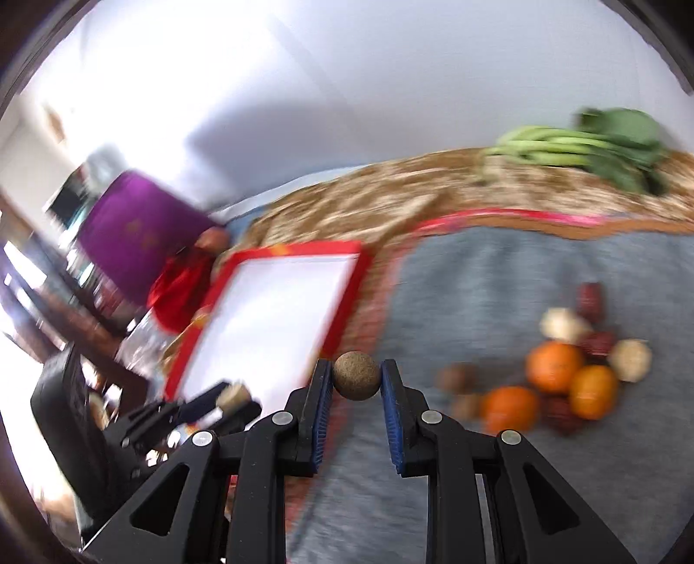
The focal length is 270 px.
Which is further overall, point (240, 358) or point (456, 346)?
point (240, 358)

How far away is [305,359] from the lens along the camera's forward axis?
0.250 meters

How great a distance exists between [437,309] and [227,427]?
0.187 m

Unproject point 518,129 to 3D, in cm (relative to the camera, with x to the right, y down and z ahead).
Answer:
(17.5, -17.8, 19.9)

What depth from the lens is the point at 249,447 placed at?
0.198 ft

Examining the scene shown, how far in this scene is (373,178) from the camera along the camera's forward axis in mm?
311

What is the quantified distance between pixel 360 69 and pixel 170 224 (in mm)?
480

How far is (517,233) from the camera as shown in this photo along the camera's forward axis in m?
0.176

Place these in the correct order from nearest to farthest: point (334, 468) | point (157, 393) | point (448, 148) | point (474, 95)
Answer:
1. point (334, 468)
2. point (474, 95)
3. point (448, 148)
4. point (157, 393)

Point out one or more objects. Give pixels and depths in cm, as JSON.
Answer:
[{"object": "mat", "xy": [478, 277], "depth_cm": 18.7}, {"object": "small round brown fruit", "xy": [355, 375], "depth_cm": 10.7}, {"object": "tray", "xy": [348, 298], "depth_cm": 23.4}]

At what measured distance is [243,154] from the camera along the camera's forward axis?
451mm

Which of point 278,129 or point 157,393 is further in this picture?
point 157,393

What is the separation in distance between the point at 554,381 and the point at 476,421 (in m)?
0.056

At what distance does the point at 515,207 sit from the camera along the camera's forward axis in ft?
0.621

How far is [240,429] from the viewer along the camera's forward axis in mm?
177

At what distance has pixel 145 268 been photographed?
43.3 centimetres

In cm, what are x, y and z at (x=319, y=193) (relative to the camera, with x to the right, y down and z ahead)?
(-4.7, -14.7, 35.8)

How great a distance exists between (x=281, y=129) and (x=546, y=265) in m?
0.412
